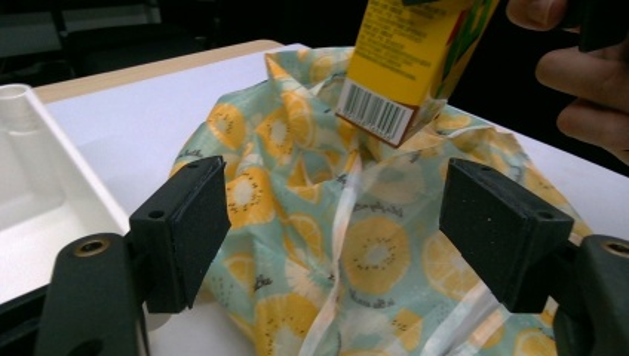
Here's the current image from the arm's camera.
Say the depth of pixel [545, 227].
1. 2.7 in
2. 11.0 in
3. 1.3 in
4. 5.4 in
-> 1
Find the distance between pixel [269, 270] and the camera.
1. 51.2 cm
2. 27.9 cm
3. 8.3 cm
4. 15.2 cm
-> 4
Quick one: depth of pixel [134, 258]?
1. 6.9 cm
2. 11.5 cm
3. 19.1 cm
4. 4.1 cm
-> 1
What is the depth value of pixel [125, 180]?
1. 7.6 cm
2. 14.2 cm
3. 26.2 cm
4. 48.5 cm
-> 3
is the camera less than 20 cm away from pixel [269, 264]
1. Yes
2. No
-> 1
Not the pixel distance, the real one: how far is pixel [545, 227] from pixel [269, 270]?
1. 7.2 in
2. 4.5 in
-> 2
